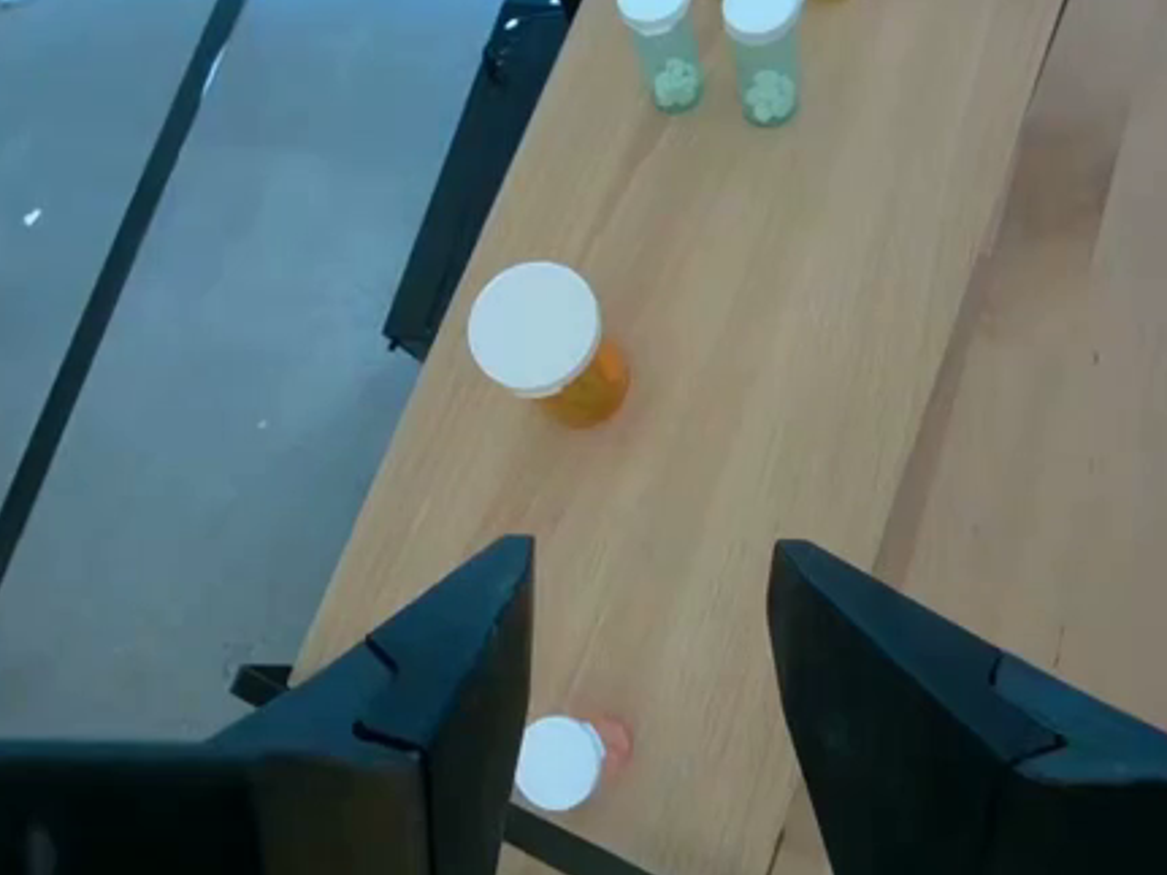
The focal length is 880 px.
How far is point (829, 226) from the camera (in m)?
0.343
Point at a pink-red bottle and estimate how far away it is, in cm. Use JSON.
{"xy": [567, 762], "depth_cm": 26.1}
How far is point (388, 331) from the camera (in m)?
0.976
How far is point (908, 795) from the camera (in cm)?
7.1
